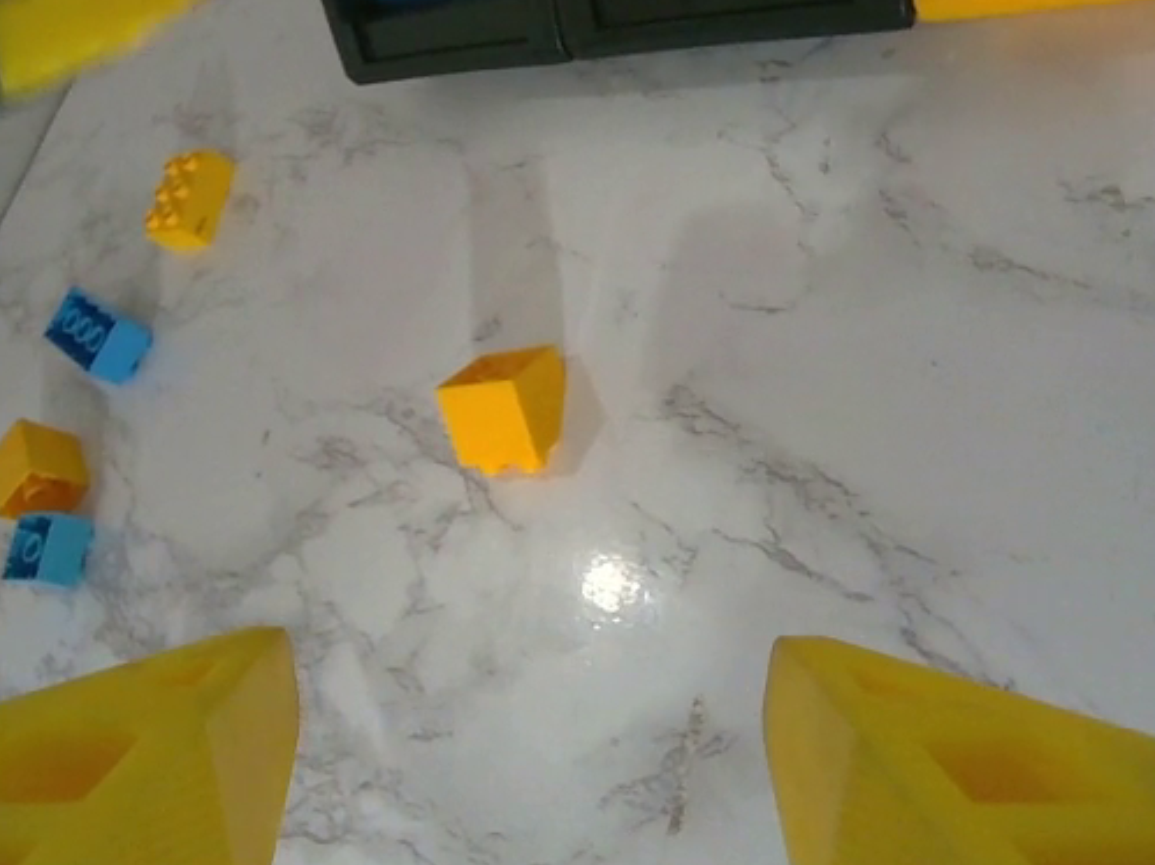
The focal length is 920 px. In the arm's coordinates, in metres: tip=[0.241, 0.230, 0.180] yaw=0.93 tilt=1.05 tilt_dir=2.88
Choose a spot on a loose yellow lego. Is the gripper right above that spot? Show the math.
Loose yellow lego: pixel (504, 409)
Where the gripper would land: (915, 769)
Error right in the image ≈ -0.099 m
Error up in the image ≈ 0.104 m
Image right, in the arm's axes = (cos(yaw), sin(yaw)) = (cos(0.93), sin(0.93)) = (0.598, 0.802)
Image up, in the arm's axes = (-sin(yaw), cos(yaw)) = (-0.802, 0.598)
Move = error right * image right + error up * image up = -0.099 * (0.598, 0.802) + 0.104 * (-0.802, 0.598) = (-0.143, -0.017) m
Target = tip + move = (0.241, 0.230) + (-0.143, -0.017) = (0.098, 0.213) m
Distance to move = sqrt((-0.143)^2 + (-0.017)^2) = 0.144 m
Lined up (within 0.02 m)? 0.144 >= 0.02, so no
